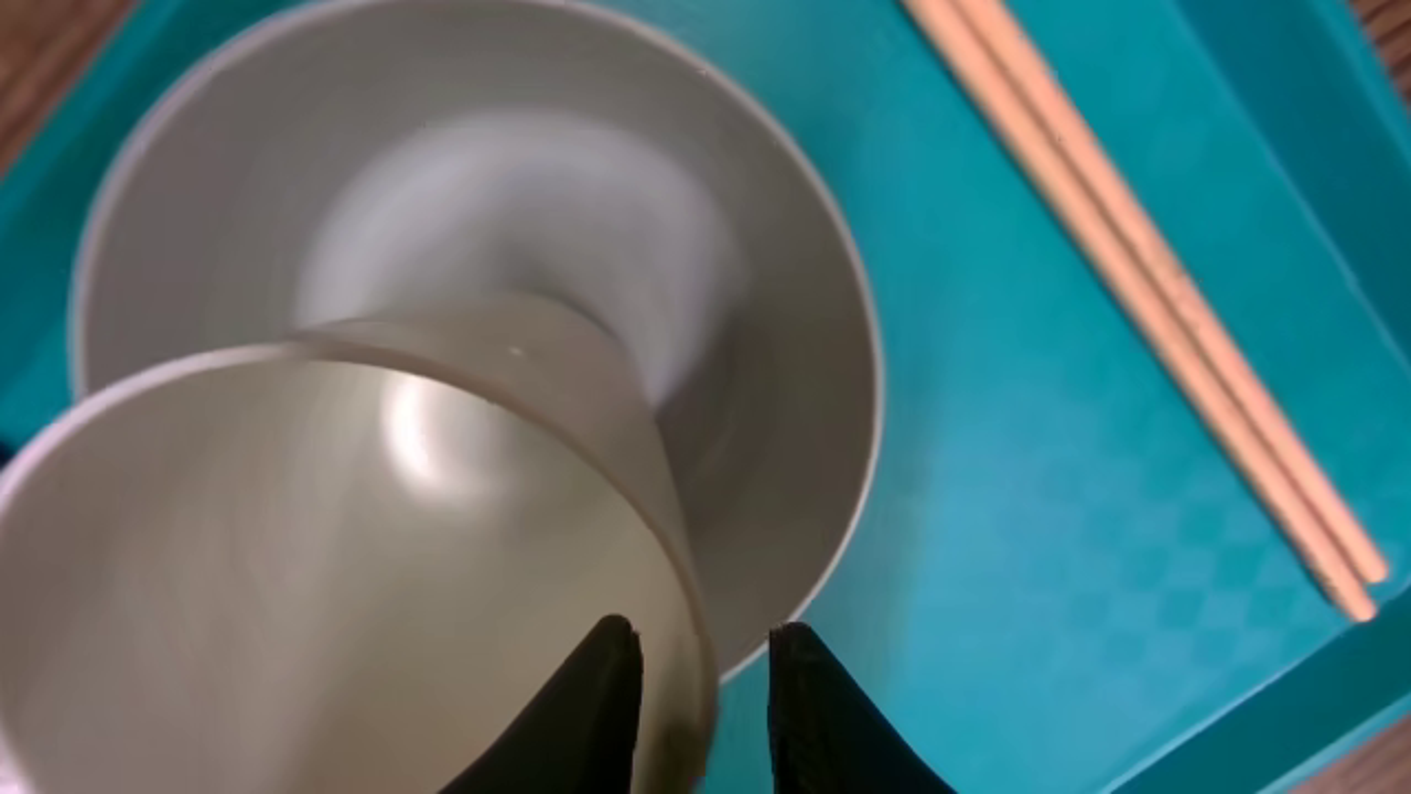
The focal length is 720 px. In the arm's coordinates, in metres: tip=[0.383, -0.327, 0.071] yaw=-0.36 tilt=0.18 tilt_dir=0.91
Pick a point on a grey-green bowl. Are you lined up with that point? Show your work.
Grey-green bowl: at (285, 552)
Spot straight below the gripper: (687, 467)
Error right in the picture ≈ -0.071 m
Error up in the picture ≈ -0.003 m
Picture right, in the arm's axes = (cos(yaw), sin(yaw)) = (cos(-0.36), sin(-0.36)) = (0.936, -0.352)
Picture up, in the arm's axes = (-sin(yaw), cos(yaw)) = (0.352, 0.936)
Move = error right × picture right + error up × picture up = -0.071 × (0.936, -0.352) + (-0.003) × (0.352, 0.936) = (-0.068, 0.022) m
New position = tip + move = (0.383, -0.327) + (-0.068, 0.022) = (0.315, -0.305) m
Distance to move = √((-0.068)² + 0.022²) = 0.071 m
Lined up (within 0.02 m)? 0.071 ≥ 0.02, so no
